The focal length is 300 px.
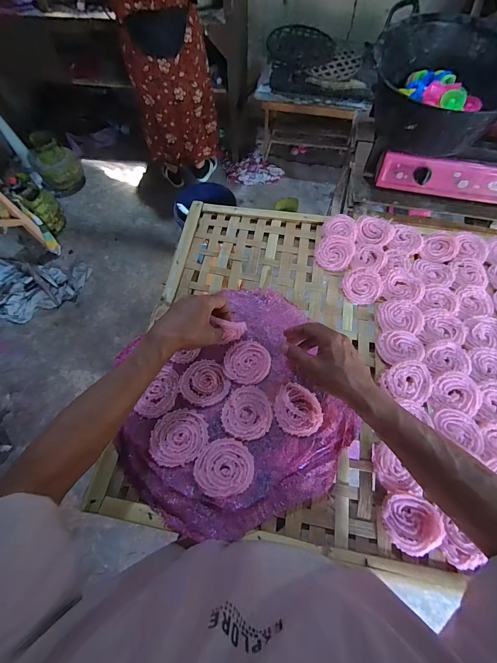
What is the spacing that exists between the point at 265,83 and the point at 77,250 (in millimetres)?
1329

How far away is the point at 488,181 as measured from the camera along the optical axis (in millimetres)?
895

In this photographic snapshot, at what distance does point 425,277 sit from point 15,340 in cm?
174.6

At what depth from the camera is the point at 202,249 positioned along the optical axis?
62.3cm

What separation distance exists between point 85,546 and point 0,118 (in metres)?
2.121

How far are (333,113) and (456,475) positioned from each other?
5.797 ft

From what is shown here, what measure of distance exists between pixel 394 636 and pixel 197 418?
0.307 meters

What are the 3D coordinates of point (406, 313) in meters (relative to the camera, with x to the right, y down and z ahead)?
(0.283, -0.032, 0.545)

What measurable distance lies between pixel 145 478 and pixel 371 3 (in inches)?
86.43

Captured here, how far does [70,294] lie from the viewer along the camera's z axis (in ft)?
5.132

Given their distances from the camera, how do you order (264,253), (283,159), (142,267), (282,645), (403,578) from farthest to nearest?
(283,159) → (142,267) → (264,253) → (403,578) → (282,645)

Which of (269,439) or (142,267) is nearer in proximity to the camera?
(269,439)

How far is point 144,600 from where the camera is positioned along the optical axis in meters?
0.256

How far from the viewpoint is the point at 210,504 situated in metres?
0.404

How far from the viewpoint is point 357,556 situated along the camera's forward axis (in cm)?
38.5

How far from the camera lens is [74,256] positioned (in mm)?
1673

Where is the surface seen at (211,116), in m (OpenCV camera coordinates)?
(-0.190, -1.096, 1.554)

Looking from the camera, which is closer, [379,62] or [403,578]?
[403,578]

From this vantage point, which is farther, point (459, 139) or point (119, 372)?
point (459, 139)

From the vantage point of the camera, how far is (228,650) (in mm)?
212

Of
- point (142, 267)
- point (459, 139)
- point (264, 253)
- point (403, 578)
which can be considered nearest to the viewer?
point (403, 578)

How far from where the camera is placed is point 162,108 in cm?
141.7

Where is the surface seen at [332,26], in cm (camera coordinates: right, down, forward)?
(42.5, -155.1, 154.8)
